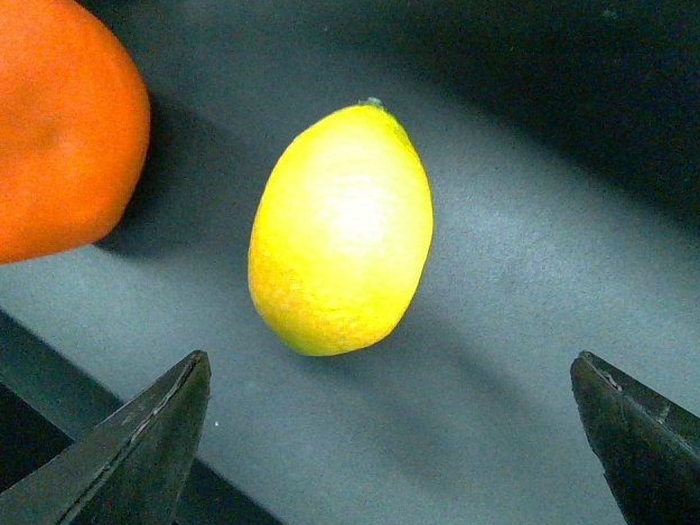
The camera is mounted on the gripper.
### What is the direct line distance between the orange at (49, 129) and the lemon at (341, 230) in inches?
3.5 inches

### What's the camera-distance offset of the lemon at (341, 230) beyond point (149, 449) in inches?
2.0 inches

### Camera-wise, the orange at (49, 129) or point (45, 475), which is closer?
point (45, 475)

